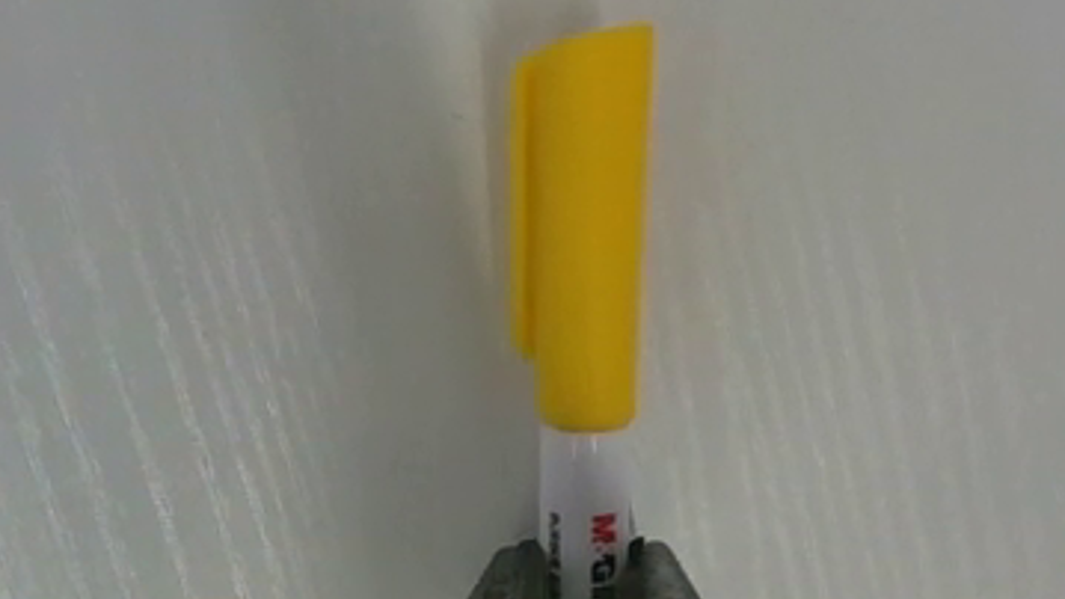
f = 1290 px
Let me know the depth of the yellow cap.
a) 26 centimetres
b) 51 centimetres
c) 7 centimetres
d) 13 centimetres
d)
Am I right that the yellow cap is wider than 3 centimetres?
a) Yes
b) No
b)
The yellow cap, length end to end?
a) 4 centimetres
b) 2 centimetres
a)
